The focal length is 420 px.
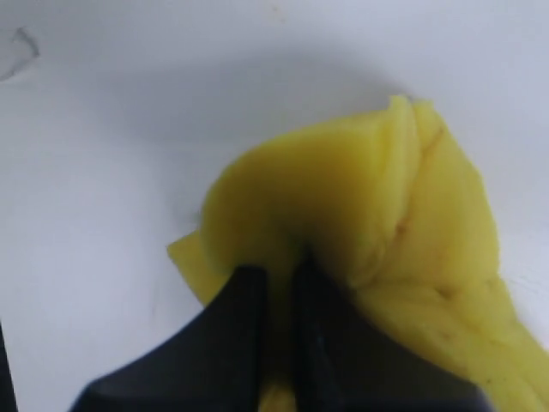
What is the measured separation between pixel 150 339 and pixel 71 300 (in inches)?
1.46

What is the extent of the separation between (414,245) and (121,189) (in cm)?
10.6

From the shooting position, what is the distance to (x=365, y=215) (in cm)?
12.8

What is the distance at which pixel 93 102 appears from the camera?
153mm

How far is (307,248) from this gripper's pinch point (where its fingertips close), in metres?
0.02

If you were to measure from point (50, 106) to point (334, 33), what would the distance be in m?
0.11

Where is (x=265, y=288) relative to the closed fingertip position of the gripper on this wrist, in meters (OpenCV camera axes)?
(-0.003, -0.010, -0.022)

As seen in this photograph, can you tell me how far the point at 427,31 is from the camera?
4.78 inches

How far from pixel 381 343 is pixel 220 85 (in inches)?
3.86

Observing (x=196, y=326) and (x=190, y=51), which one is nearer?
(x=196, y=326)

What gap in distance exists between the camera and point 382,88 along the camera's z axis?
127 millimetres

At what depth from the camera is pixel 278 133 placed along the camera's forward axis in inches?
5.41

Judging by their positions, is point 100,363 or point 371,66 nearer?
point 371,66

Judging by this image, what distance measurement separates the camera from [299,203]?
127 millimetres

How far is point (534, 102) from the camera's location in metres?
0.12

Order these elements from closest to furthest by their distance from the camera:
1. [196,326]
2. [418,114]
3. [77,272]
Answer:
[196,326], [418,114], [77,272]

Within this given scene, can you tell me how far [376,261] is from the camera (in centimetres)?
13.1

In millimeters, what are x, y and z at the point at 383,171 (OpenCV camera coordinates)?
(33, -5, 127)

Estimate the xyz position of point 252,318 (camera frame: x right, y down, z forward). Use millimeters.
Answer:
(-4, 25, 81)

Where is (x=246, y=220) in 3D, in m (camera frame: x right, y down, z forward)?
(-0.008, 0.010, 0.127)

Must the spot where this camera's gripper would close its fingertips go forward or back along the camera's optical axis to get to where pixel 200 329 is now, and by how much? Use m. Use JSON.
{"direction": "back", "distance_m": 0.044}

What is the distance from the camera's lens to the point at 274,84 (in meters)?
0.14

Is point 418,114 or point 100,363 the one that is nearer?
point 418,114

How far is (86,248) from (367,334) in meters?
0.13

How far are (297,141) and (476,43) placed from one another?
0.06 metres

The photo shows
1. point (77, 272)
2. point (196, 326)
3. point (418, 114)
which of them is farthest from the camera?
point (77, 272)

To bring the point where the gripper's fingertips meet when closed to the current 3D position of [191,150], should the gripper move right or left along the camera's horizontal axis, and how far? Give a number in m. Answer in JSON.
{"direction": "left", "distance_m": 0.030}
